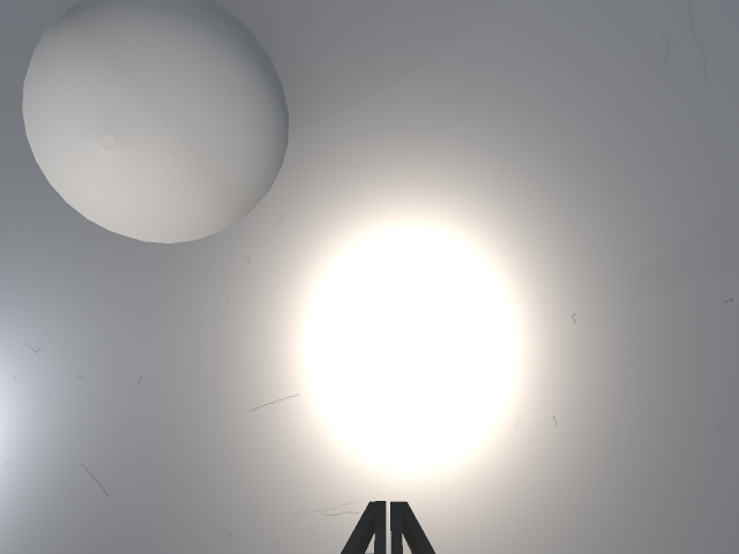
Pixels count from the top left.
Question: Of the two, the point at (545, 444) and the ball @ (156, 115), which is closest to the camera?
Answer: It looks like the ball @ (156, 115) is nearer.

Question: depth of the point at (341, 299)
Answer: Somewhere near 12.9cm.

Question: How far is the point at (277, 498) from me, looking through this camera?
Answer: Close to 15.2cm.

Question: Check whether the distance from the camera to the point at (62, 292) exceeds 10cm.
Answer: Yes

